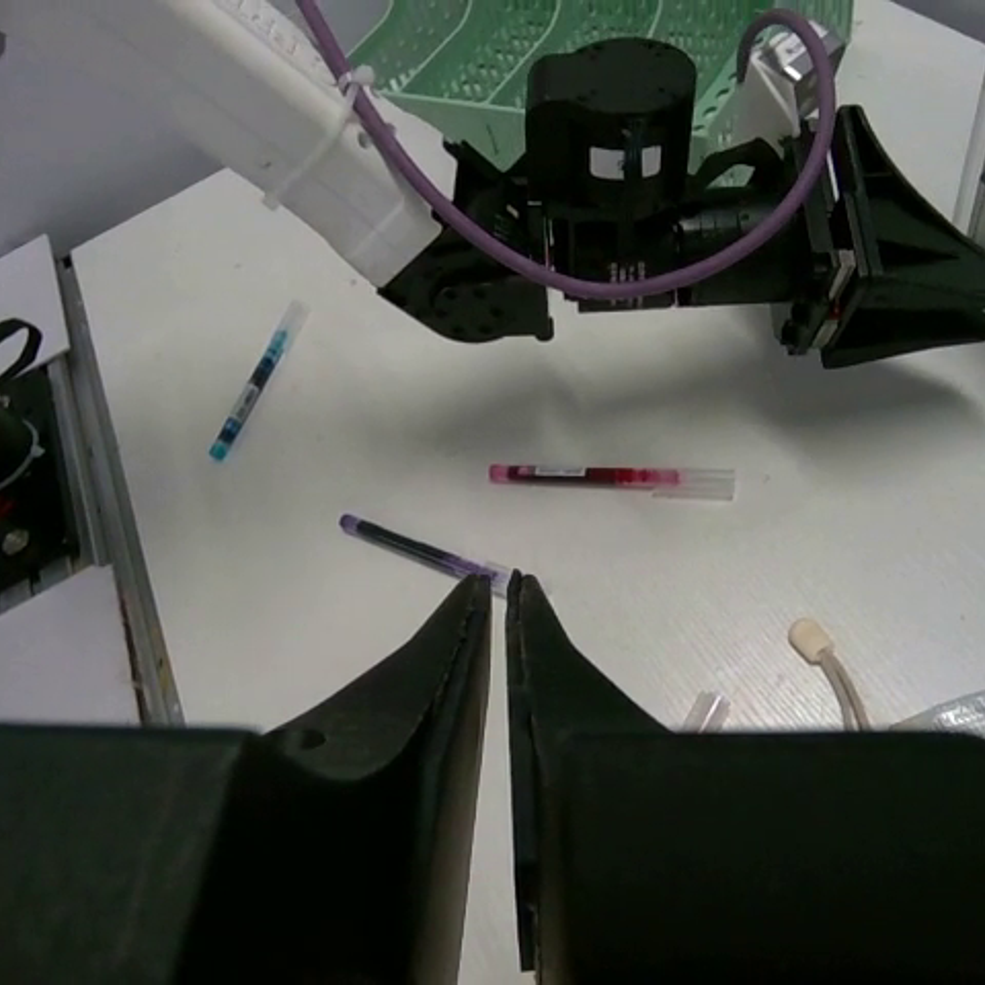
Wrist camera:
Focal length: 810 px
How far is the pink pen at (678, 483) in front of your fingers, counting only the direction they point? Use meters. 0.210 meters
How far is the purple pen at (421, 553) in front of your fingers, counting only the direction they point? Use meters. 0.187 meters
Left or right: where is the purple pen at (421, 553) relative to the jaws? left
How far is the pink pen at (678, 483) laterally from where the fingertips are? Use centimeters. 8.5 centimeters to the right
